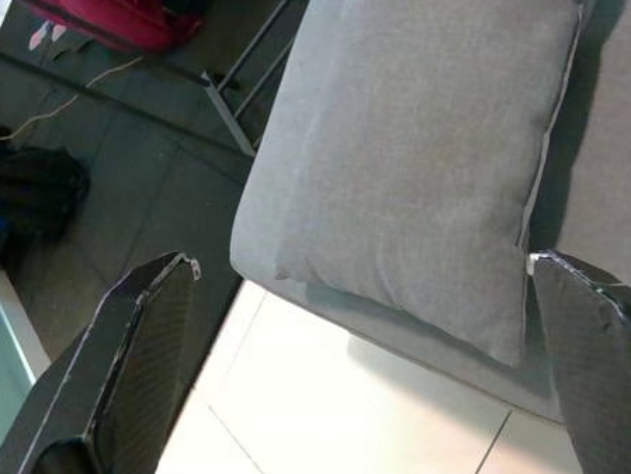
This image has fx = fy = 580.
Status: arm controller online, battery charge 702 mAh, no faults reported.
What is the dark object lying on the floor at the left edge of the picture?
It looks like a black bag, partly cut off by the edge of the picture.
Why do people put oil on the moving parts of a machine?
Oil reduces friction, so the parts move smoothly and wear out more slowly.
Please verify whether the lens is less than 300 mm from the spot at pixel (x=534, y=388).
No.
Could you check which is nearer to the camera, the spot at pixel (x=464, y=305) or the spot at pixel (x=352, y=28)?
The spot at pixel (x=464, y=305) is closer to the camera.
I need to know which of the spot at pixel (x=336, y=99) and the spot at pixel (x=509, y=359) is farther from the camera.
The spot at pixel (x=336, y=99), by depth.
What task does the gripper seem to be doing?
Possibly reaching for a grey cushion
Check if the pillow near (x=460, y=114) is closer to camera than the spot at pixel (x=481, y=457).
Yes.
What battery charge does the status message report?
702 mAh
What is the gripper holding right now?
Nothing that can be seen
